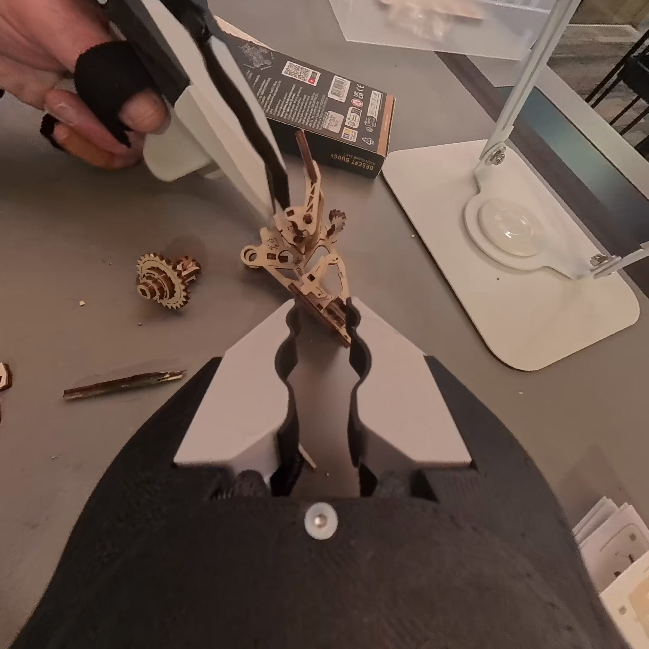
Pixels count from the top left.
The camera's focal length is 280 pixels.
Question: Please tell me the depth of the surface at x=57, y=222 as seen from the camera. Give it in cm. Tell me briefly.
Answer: In this image, the depth of the surface at x=57, y=222 is roughly 18.5 cm.

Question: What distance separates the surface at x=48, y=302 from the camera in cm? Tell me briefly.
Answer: From where the picture was taken, the surface at x=48, y=302 is about 16.4 cm away.

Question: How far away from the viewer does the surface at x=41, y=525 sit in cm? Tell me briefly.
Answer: From where the picture was taken, the surface at x=41, y=525 is about 12.5 cm away.

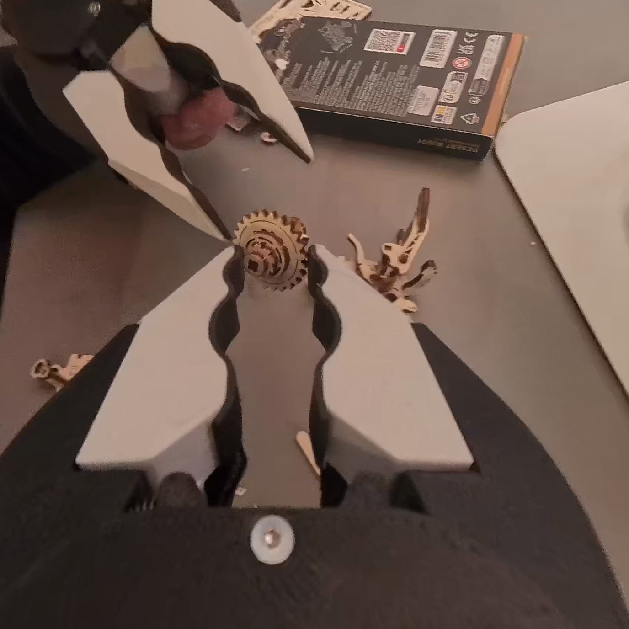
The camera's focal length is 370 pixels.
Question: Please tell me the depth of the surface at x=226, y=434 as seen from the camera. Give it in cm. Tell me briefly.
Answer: In this image, the depth of the surface at x=226, y=434 is roughly 7.3 cm.

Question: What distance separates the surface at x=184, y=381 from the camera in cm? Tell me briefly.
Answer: From where the picture was taken, the surface at x=184, y=381 is about 7.6 cm away.

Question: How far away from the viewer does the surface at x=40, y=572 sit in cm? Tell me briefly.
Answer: From where the picture was taken, the surface at x=40, y=572 is about 4.5 cm away.

